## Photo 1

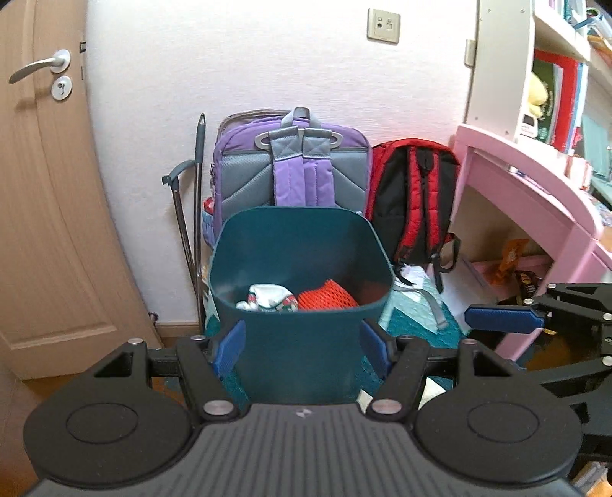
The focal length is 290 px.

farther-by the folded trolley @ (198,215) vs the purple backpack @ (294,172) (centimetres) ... 19.2
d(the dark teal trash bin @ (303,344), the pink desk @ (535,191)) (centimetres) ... 56.9
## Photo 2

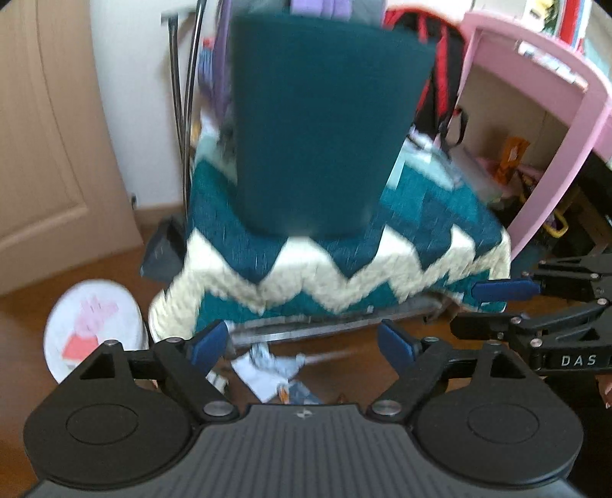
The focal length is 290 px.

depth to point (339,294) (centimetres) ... 46.4
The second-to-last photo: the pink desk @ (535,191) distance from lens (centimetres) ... 45.2
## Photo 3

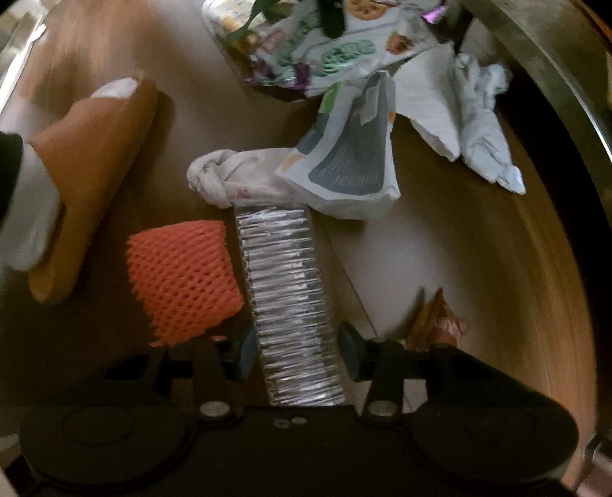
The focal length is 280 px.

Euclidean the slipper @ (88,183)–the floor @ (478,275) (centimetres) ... 34.2
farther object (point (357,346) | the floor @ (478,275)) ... floor @ (478,275)
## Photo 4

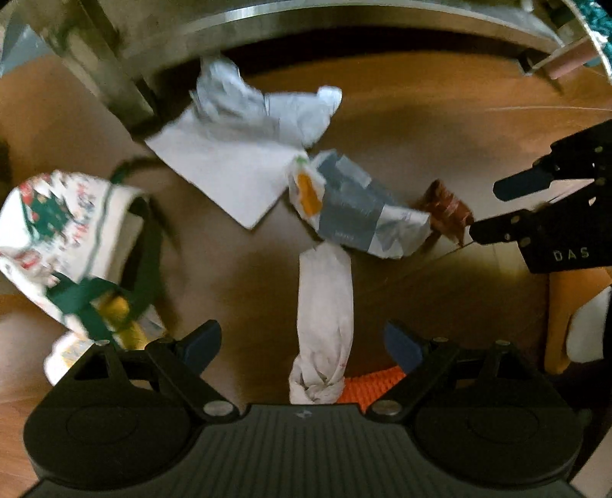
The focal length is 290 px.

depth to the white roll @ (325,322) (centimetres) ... 22.7
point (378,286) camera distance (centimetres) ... 26.1
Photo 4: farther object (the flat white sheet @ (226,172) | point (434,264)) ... point (434,264)
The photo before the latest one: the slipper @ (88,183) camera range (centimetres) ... 19.0
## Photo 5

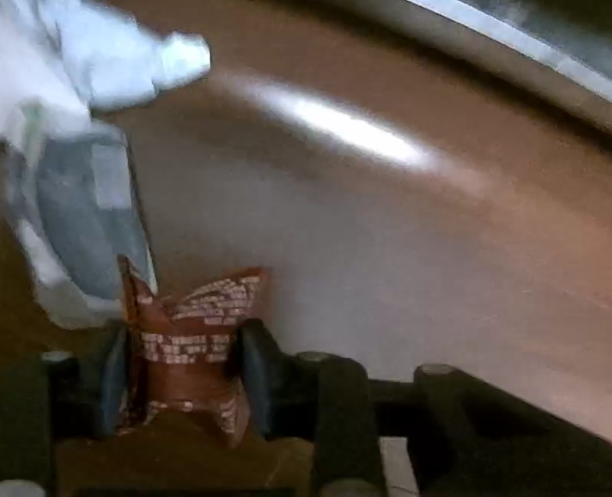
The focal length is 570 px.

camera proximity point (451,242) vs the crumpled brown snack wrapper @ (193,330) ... crumpled brown snack wrapper @ (193,330)
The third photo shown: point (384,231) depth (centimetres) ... 21.2
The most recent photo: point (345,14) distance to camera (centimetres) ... 31.5
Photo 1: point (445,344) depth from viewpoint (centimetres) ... 58.2
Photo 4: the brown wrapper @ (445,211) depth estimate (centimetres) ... 23.7
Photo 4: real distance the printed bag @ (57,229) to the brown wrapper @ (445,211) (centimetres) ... 37.3
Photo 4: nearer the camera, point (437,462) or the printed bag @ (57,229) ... point (437,462)
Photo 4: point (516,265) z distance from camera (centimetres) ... 28.7
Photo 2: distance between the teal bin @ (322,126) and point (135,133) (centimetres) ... 65.0
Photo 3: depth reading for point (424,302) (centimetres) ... 20.6
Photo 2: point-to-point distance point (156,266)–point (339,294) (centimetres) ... 60.2
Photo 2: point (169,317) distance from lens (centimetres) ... 38.6
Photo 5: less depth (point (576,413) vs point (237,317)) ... point (237,317)
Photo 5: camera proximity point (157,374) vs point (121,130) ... point (157,374)
